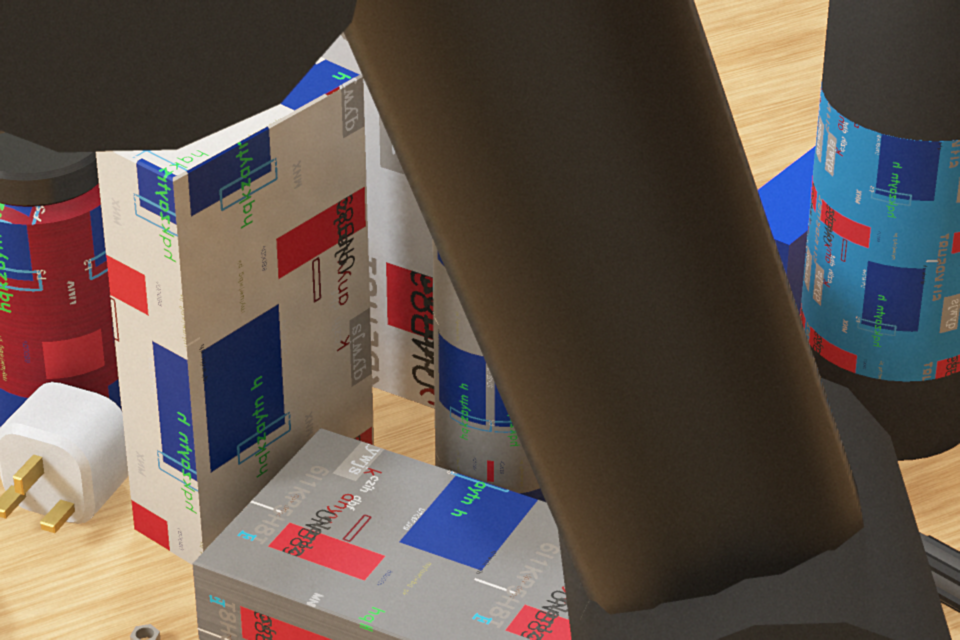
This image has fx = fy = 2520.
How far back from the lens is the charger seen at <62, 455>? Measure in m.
0.960 m

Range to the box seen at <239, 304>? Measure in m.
0.913 m

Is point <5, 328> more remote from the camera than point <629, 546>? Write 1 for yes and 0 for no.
1

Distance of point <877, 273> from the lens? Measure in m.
0.968 m

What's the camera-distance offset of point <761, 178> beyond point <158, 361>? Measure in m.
0.278 m

